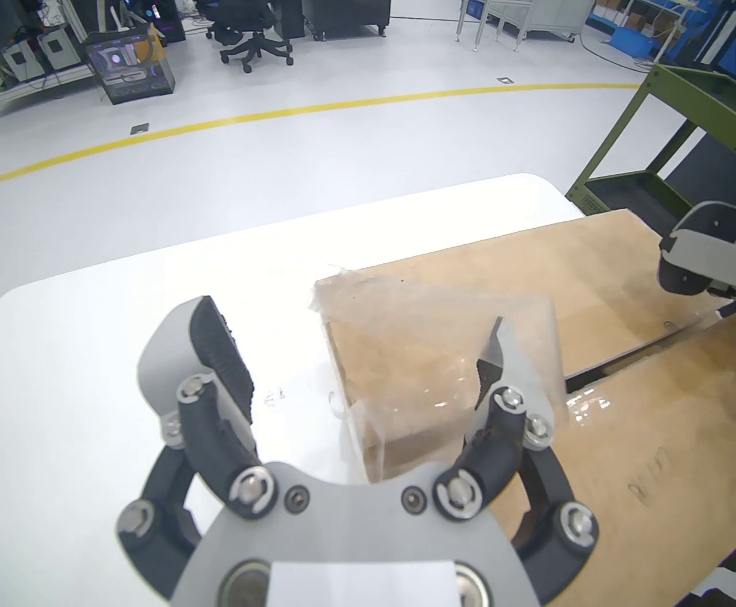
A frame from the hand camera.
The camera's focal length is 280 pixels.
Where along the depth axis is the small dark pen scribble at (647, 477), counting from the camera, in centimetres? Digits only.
13.6
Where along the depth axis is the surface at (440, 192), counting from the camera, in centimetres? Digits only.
49.7
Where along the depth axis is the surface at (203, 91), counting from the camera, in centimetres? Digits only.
197.6
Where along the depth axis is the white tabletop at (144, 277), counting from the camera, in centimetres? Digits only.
39.3
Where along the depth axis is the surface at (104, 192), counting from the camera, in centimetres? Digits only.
138.1
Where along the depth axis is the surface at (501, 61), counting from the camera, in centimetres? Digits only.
254.6
